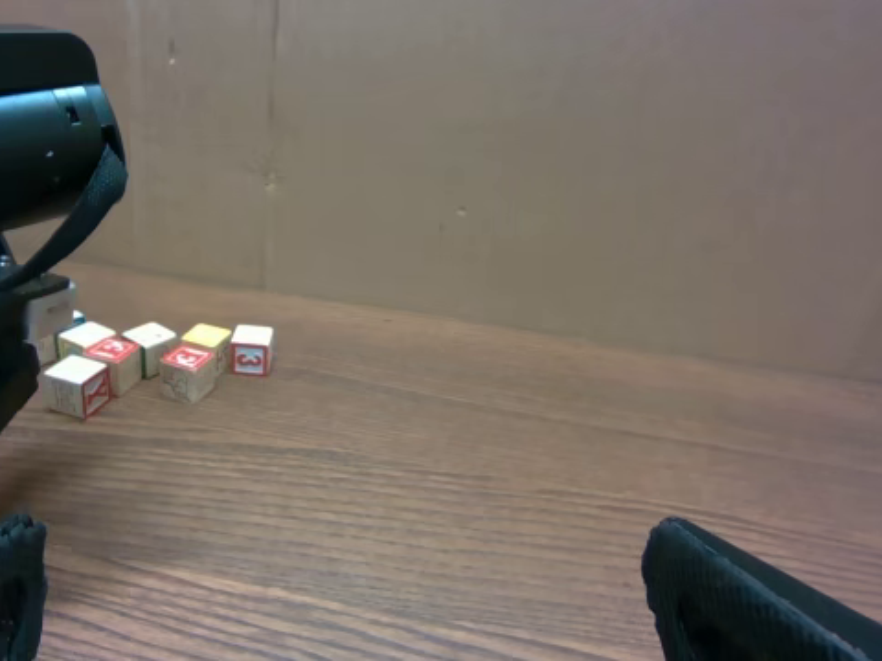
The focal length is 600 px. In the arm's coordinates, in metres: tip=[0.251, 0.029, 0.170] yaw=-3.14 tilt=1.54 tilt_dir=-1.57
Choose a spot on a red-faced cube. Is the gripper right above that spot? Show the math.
Red-faced cube: at (252, 340)
Going straight down, the gripper lands: below the image
Error right in the image ~ -0.071 m
Error up in the image ~ 0.348 m
Image right, in the arm's axes = (cos(yaw), sin(yaw)) = (cos(-3.14), sin(-3.14)) = (-1.000, -0.002)
Image up, in the arm's axes = (-sin(yaw), cos(yaw)) = (0.002, -1.000)
Move = error right * image right + error up * image up = -0.071 * (-1.000, -0.002) + 0.348 * (0.002, -1.000) = (0.072, -0.348) m
Target = tip + move = (0.251, 0.029) + (0.072, -0.348) = (0.323, -0.319) m
Distance to move = sqrt(0.072**2 + (-0.348)**2) = 0.355 m
Lined up (within 0.02 m)? 0.355 >= 0.02, so no
